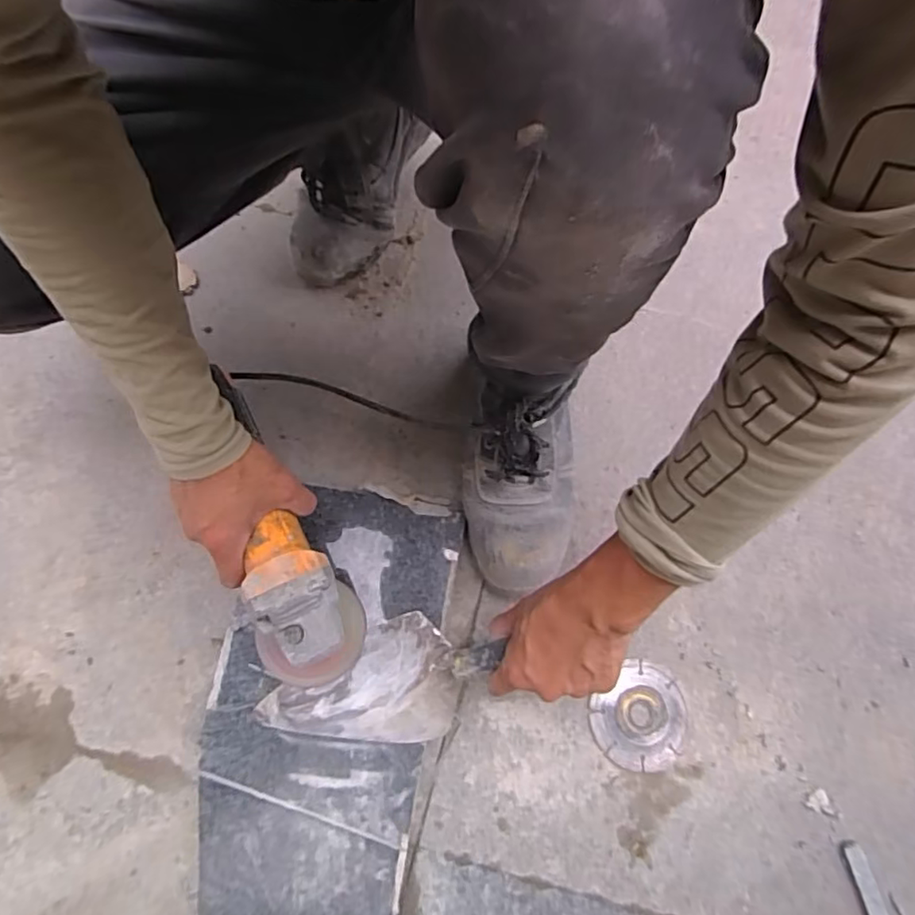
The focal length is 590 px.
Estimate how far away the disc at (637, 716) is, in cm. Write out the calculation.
Opposite edges: (637, 658), (638, 773)
Actual size ≈ 11.0 cm
Size in the image = sqrt((638 - 637)^2 + (773 - 658)^2) = 115 px
Depth = focal length * actual size / size in the image = 590 * 11.0 / 115 = 56.4 cm
